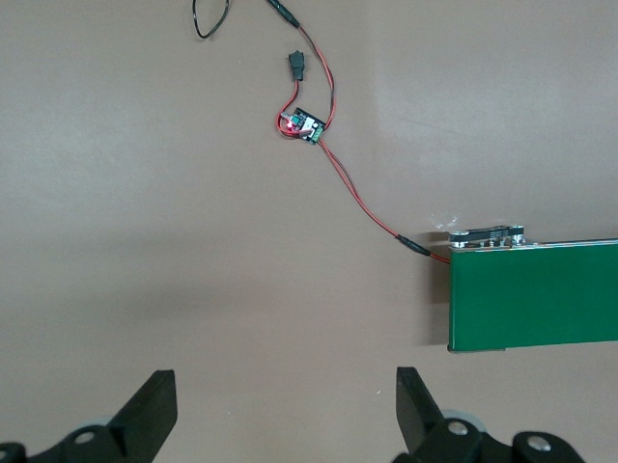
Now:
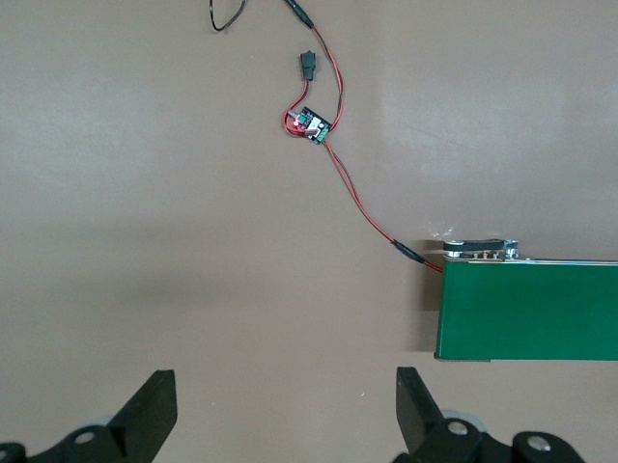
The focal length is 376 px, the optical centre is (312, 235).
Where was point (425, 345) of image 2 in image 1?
[438, 338]
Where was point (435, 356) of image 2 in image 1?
[449, 348]
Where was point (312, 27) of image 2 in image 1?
[298, 26]
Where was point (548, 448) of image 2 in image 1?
on the gripper
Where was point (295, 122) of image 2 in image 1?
[289, 124]
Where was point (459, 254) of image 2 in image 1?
[464, 244]
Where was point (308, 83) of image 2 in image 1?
[299, 83]
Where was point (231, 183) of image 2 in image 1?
[229, 191]
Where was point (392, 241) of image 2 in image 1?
[396, 236]
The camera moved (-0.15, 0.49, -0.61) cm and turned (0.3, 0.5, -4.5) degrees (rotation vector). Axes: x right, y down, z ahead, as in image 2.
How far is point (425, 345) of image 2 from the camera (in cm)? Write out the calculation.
In image 1: (438, 338)
Lens distortion: small
Without the rotation = (438, 338) rotated by (-0.3, -0.5, 4.5) degrees = (426, 349)
Disparity in y = 349 − 345 = 4 px, too small to triangulate
Depth by eye ≈ 62.4 cm
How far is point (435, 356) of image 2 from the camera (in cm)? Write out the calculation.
In image 1: (449, 348)
Lens distortion: small
Without the rotation = (449, 348) rotated by (-0.3, -0.5, 4.5) degrees = (436, 360)
Disparity in y = 360 − 356 = 4 px, too small to triangulate
Depth by eye ≈ 56.5 cm
